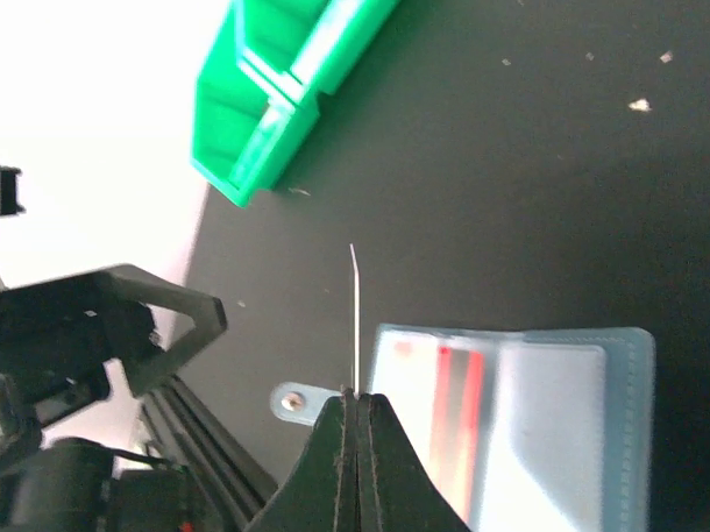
<question>Which of the surface at [697, 354] and the surface at [593, 96] is the camera farther from?</question>
<answer>surface at [593, 96]</answer>
<question>Could you check which is nearer to the camera, the surface at [553, 338] or the surface at [218, 516]?</question>
<answer>surface at [553, 338]</answer>
<question>Is the surface at [609, 319] less than 70 millimetres out from the lens?</question>
<answer>no</answer>
<question>Now determine: the surface at [278, 497] or the surface at [168, 4], which is farther from the camera?</question>
<answer>surface at [168, 4]</answer>
